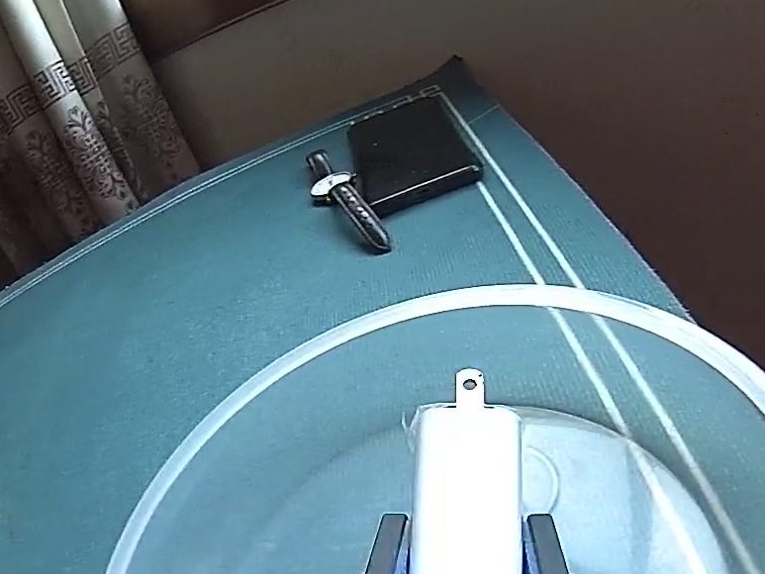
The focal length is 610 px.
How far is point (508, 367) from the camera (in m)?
0.226
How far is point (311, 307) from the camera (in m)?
0.308
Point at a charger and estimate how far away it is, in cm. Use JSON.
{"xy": [466, 524], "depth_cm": 10.8}
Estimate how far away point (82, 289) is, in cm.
43.9
